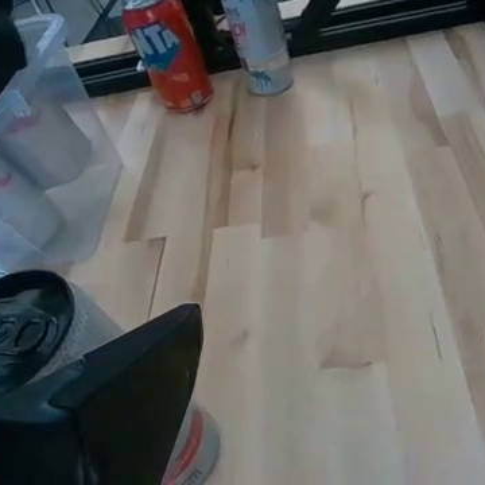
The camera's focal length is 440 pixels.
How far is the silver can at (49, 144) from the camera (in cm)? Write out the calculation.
Actual span ≈ 6.5 cm
Edges: (20, 170), (75, 122)
Span in the image = √((75 − 20)² + (170 − 122)²) = 73 px
Distance from the camera = focal length × actual span / span in the image = 440 × 6.5 / 73 = 39.2 cm
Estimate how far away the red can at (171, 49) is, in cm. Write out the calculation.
Actual span ≈ 6.0 cm
Edges: (143, 61), (194, 40)
Span in the image = √((194 − 143)² + (61 − 40)²) = 55 px
Distance from the camera = focal length × actual span / span in the image = 440 × 6.0 / 55 = 48.0 cm
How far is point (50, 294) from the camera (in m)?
0.163
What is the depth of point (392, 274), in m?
0.326
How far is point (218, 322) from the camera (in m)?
0.326
